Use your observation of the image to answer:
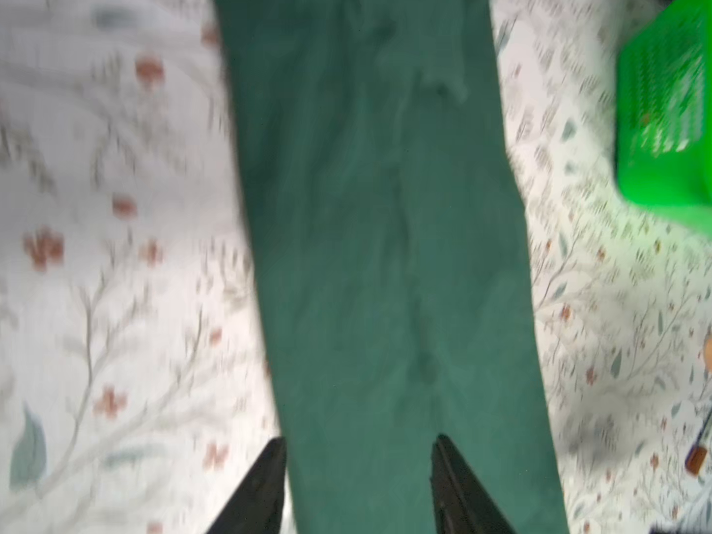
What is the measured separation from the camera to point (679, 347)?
437 millimetres

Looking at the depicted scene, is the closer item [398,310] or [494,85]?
[398,310]

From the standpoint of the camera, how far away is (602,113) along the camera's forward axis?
388 mm

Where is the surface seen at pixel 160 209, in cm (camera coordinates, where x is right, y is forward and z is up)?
(-11.1, 18.7, 3.0)

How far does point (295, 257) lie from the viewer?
0.21 m

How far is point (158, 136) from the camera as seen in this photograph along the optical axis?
189mm

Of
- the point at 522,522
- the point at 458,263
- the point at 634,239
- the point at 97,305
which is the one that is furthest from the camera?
the point at 634,239

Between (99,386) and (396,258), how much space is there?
0.19 metres

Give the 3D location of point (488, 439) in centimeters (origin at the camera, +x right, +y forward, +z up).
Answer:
(11.1, 27.6, -13.5)

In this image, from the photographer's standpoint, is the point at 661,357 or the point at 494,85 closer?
the point at 494,85

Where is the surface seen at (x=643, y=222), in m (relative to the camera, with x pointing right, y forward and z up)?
(0.363, 0.415, 0.052)

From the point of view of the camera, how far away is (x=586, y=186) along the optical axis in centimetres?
36.6

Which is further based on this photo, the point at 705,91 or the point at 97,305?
the point at 705,91

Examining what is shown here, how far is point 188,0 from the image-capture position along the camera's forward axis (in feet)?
0.66

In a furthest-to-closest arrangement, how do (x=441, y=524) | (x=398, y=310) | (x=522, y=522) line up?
(x=522, y=522) > (x=398, y=310) > (x=441, y=524)

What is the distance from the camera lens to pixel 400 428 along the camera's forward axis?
0.787ft

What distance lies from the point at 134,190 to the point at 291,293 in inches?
4.00

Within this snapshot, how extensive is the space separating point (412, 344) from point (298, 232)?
11.4 centimetres

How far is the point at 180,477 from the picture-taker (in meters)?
0.18

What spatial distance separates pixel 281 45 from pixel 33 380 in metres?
0.23

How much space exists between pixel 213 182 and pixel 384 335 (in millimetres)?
147

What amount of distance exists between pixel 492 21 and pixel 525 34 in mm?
46

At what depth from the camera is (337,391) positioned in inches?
8.68
